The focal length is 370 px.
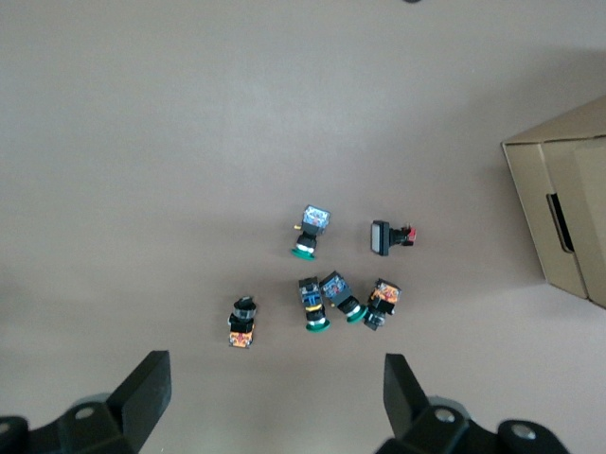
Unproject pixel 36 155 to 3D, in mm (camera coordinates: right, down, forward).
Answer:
(-392, -106, 528)

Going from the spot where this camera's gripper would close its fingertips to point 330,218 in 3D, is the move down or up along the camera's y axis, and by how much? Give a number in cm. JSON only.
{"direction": "up", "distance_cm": 7.4}

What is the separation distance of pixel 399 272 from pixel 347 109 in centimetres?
26.4

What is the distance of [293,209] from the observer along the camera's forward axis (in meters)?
0.556

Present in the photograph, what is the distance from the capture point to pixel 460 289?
59.0cm

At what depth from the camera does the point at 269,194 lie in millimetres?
551

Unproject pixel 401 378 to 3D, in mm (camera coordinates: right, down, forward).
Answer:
(33, 52, 125)

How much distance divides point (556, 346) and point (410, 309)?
265 mm

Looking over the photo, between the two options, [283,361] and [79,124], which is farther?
[283,361]

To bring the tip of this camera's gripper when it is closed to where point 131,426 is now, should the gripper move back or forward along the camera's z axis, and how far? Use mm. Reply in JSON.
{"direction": "back", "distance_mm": 48}

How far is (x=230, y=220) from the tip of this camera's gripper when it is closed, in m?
0.412

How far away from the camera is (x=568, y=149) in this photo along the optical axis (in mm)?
418

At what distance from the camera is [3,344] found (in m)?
0.576

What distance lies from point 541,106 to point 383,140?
24.3 cm

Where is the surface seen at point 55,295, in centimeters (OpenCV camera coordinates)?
(-39.0, 10.5, 56.6)

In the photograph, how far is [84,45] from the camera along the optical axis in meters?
0.505

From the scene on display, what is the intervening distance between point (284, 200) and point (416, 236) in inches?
8.34

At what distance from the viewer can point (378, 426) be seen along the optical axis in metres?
0.628

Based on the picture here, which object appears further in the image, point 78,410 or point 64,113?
point 64,113

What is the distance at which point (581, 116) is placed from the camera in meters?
0.482

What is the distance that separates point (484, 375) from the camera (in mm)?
618

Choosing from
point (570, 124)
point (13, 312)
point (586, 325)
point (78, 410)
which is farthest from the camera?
point (586, 325)

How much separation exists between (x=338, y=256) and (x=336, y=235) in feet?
0.109

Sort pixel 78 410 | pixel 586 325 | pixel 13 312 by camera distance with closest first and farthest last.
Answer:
pixel 78 410, pixel 13 312, pixel 586 325

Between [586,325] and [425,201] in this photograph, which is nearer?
[425,201]

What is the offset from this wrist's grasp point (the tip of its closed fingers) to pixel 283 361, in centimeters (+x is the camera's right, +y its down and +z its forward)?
(-2.5, 15.9, 43.6)

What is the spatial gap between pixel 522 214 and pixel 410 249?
184mm
